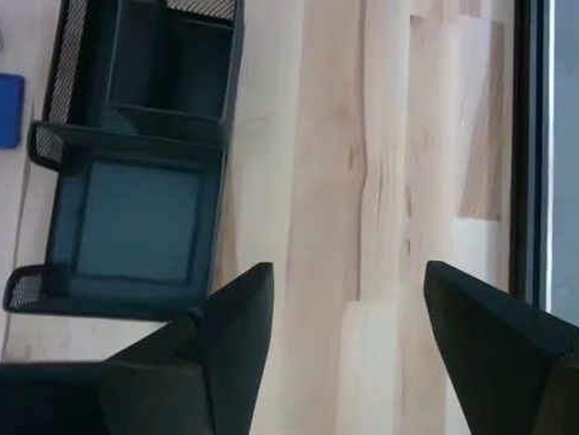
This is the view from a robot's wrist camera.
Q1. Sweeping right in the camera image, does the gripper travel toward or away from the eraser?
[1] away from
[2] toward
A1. [1] away from

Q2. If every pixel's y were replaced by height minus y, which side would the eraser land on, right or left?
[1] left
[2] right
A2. [1] left

